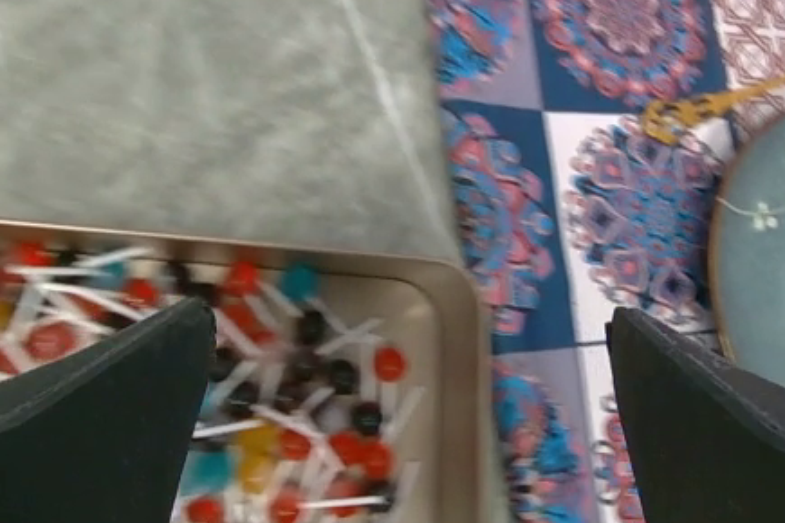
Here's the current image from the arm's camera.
How far would my fingertips travel in a straight line to get to the brown tray at pixel (426, 300)?
157 mm.
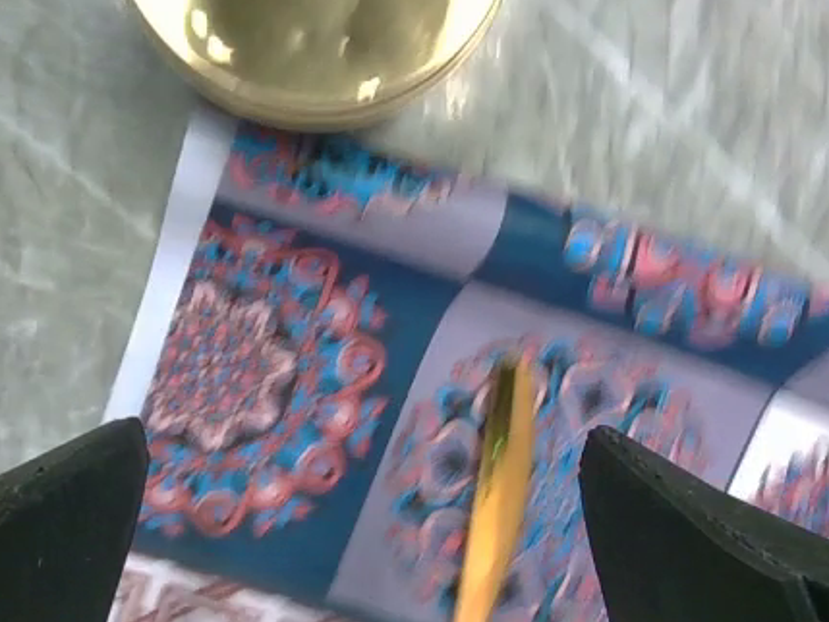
How far would my fingertips travel in a straight line to get to the gold lid at pixel (312, 8)?
86 mm.
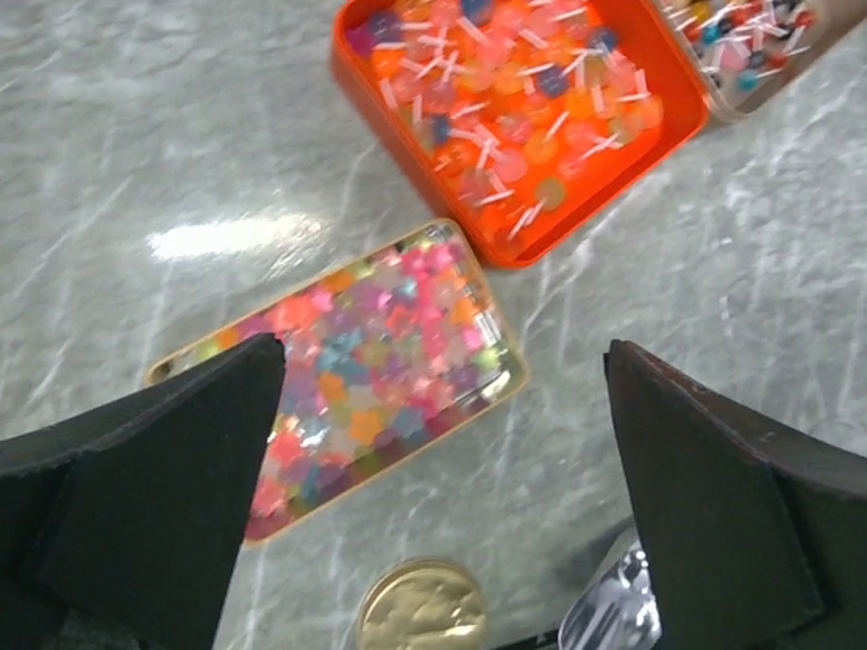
How far would my fingertips travel in a straight line to get to the orange tray at pixel (649, 44)?
341 mm.
